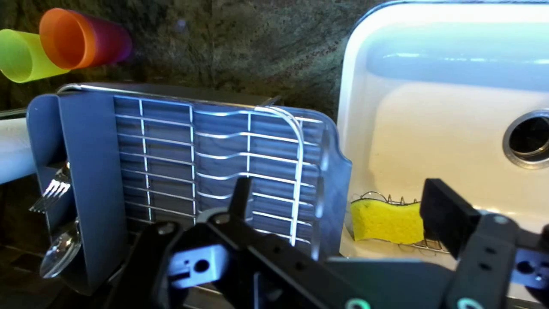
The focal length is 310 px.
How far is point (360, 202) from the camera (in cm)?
54.1
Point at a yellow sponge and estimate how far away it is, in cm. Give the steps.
Pixel: (389, 222)
Edges: (385, 240), (388, 203)
Apparent size = √((388 − 385)² + (240 − 203)²) = 37 px
Real size ≈ 6.7 cm
Distance from the camera = focal length × real size ÷ apparent size = 310 × 6.7 ÷ 37 = 56.1 cm
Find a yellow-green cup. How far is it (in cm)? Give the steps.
Pixel: (27, 65)
Edges: (34, 34), (34, 80)
Apparent size = 80 − 34 = 46 px
Real size ≈ 7.0 cm
Distance from the camera = focal length × real size ÷ apparent size = 310 × 7.0 ÷ 46 = 47.2 cm
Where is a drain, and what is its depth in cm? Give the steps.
Pixel: (526, 133)
Edges: (526, 114), (526, 168)
Apparent size = 168 − 114 = 54 px
Real size ≈ 10.5 cm
Distance from the camera = focal length × real size ÷ apparent size = 310 × 10.5 ÷ 54 = 60.3 cm
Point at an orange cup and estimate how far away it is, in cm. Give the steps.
Pixel: (86, 41)
Edges: (76, 68), (91, 16)
Apparent size = √((91 − 76)² + (68 − 16)²) = 54 px
Real size ≈ 7.4 cm
Distance from the camera = focal length × real size ÷ apparent size = 310 × 7.4 ÷ 54 = 42.5 cm
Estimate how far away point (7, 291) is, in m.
0.607
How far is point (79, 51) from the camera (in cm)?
47.0
